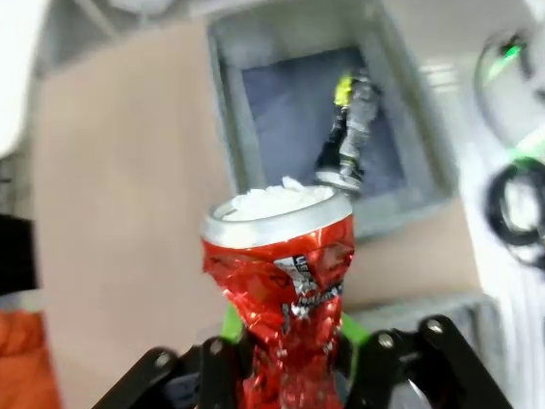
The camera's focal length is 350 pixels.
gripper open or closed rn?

Closed on an object

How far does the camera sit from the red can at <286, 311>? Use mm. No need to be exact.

109mm

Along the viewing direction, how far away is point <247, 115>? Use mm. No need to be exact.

429mm

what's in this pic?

A black gripper holds a crumpled red can above a brown surface, with a grey bin behind it that has another crushed-looking item inside.

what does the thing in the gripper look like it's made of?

It looks like thin crumpled metal, probably aluminum.

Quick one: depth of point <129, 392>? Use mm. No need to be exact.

87mm

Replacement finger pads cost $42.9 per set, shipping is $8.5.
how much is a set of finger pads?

$42.9 per set

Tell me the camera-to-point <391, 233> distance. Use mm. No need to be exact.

391mm

